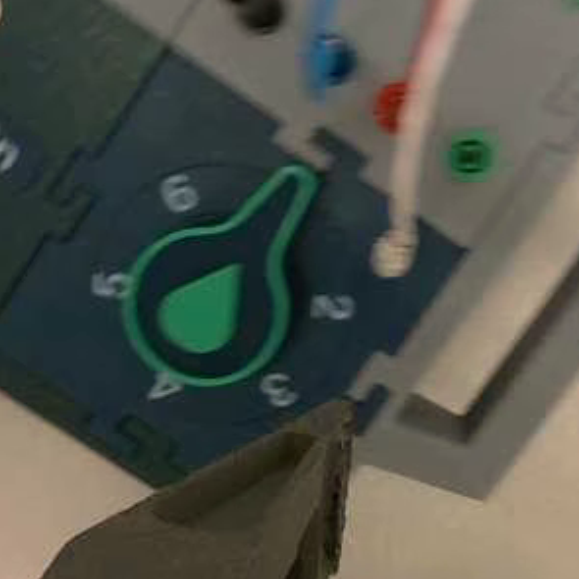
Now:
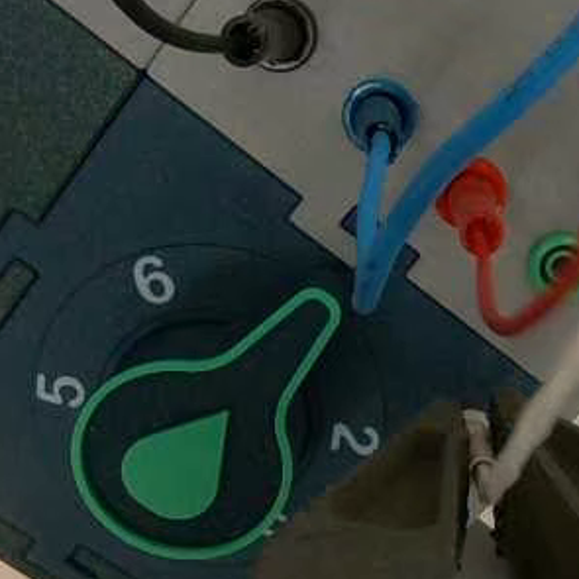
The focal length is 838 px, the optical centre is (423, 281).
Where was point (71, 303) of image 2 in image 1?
[120, 216]
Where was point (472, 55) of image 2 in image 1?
[390, 14]
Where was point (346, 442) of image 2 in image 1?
[325, 310]
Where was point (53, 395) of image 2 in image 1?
[107, 289]
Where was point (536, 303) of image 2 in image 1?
[452, 183]
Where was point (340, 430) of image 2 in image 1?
[320, 301]
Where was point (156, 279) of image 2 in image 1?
[182, 192]
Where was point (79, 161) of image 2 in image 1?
[125, 110]
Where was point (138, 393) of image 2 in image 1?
[172, 254]
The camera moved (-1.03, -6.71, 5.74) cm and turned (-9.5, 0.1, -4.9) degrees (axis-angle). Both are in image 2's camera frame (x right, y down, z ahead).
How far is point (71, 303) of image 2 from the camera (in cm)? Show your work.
Match in image 1: (120, 216)
Lens distortion: small
Corrected for the turn = (120, 216) rotated by (9.5, -0.1, 4.9) degrees = (122, 46)
Parallax in y = 46 - 303 = -257 px
Pixels from centre = 46 - 281 = -235 px
Depth = (focal length · move down - pixels from centre · move ahead) / parallax = (838 · (-6.71) - (-235) · 5.74) / (-257) = (-5622.98 - (-1348.9)) / (-257) = -4274.08 / (-257) = 16.6 cm
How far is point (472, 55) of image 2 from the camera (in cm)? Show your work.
Match in image 1: (390, 14)
Lens distortion: small
Corrected for the turn = (390, 14) rotated by (9.5, -0.1, 4.9) degrees = (417, -151)
Parallax in y = -151 - 55 = -206 px
Pixels from centre = -151 - 281 = -432 px
Depth = (focal length · move down - pixels from centre · move ahead) / parallax = (838 · (-6.71) - (-432) · 5.74) / (-206) = (-5622.98 - (-2479.68)) / (-206) = -3143.3 / (-206) = 15.3 cm
